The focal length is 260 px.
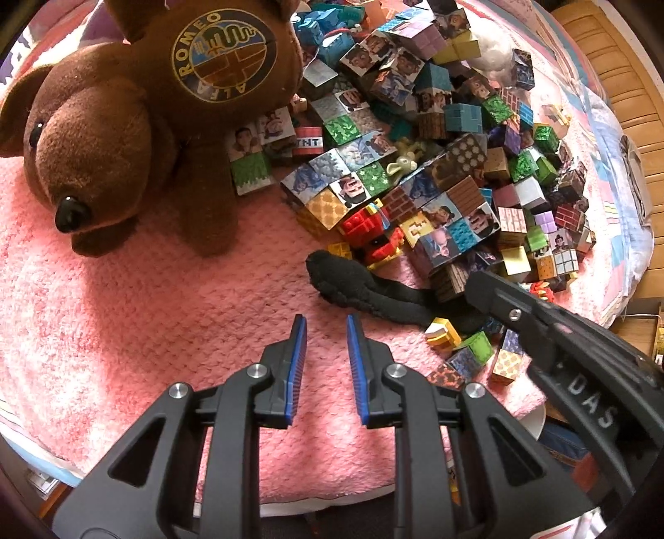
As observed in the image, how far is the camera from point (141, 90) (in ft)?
0.206

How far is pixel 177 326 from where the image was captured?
0.410 feet

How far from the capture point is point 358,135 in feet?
0.523

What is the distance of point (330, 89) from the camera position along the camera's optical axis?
6.12 inches

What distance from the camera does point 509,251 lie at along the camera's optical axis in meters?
0.151

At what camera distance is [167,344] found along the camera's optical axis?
12.2 cm

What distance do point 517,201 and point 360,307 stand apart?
13.4 centimetres

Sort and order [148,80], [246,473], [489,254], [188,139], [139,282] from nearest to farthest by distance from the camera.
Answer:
1. [246,473]
2. [148,80]
3. [188,139]
4. [139,282]
5. [489,254]

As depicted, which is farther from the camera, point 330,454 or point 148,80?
point 330,454

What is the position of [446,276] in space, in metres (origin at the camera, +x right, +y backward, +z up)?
(0.079, -0.158, -0.009)

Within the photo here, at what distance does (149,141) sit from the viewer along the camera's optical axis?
7.5cm

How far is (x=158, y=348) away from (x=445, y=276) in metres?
0.187

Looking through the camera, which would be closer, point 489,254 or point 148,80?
point 148,80

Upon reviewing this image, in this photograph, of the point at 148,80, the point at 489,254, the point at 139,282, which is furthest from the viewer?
the point at 489,254

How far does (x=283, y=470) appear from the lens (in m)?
0.117

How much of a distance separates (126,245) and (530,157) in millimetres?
324

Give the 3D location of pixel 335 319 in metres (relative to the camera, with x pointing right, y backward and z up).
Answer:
(0.004, -0.153, -0.034)

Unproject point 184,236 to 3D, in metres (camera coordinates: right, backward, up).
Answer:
(-0.084, -0.133, 0.015)

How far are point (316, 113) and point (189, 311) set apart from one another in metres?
0.152

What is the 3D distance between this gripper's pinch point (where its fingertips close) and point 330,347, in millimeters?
25

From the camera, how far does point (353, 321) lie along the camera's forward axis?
4.58 inches

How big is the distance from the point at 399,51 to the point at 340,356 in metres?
0.206

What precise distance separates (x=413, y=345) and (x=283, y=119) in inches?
6.37

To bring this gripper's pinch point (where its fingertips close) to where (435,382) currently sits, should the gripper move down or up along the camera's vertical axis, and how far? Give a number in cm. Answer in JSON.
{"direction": "down", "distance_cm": 3.9}

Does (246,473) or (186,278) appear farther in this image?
(186,278)

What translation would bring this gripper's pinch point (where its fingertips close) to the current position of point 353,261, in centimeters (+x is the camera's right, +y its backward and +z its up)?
(1.5, -2.0, 3.6)

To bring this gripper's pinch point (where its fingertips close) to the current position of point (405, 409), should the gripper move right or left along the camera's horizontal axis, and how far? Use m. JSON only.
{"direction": "right", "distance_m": 0.023}
